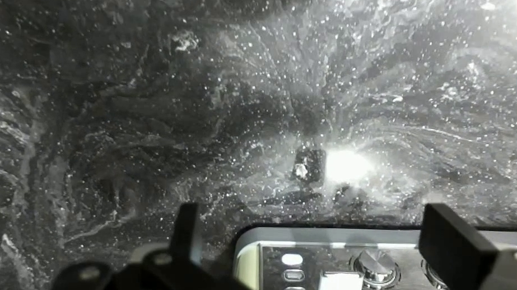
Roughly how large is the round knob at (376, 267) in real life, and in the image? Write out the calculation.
Real size ≈ 3.2 cm
Edges: (365, 250), (388, 284)
Size in the image = √((388 − 365)² + (284 − 250)²) = 41 px
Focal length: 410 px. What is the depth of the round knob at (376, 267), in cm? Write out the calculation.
Distance = focal length × real size / size in the image = 410 × 3.2 / 41 = 32.0 cm
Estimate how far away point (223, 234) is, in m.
0.372
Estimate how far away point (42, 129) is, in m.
0.321
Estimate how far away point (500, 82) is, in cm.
29.4
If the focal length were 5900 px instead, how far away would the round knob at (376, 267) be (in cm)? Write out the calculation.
Distance = focal length × real size / size in the image = 5900 × 3.2 / 41 = 460.5 cm
